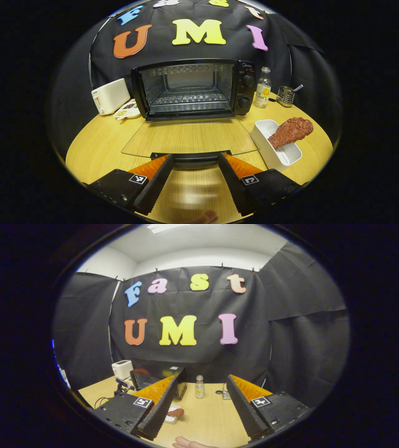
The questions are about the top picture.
The camera sees the small dish at (127, 109) at a depth of 355 mm.
From the camera's viewpoint, the farther of the point at (198, 88) and the point at (159, 153) is the point at (198, 88).
In this image, the depth of the point at (220, 155) is roughly 136 mm.
The distance from the point at (198, 88) to the small dish at (127, 109) is 335 mm.
The point at (219, 175) sits 143 mm from the camera.
Seen from the camera, of the point at (260, 59) and the point at (199, 60) the further one is the point at (260, 59).
distance from the point at (199, 60) to the point at (246, 126) is roughly 233 mm
